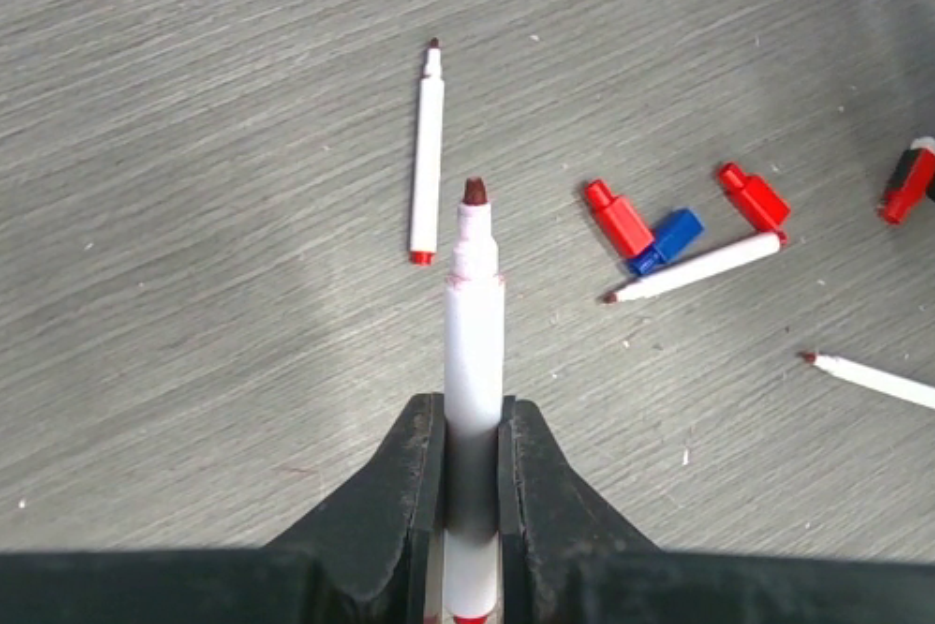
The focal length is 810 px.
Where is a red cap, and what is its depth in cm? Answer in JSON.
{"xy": [748, 192], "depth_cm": 34.1}
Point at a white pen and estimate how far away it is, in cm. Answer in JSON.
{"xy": [428, 122], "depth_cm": 31.0}
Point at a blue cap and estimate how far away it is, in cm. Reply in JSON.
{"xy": [677, 229], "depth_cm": 33.1}
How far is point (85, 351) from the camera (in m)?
0.289
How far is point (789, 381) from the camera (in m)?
0.362
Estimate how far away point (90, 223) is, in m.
0.287
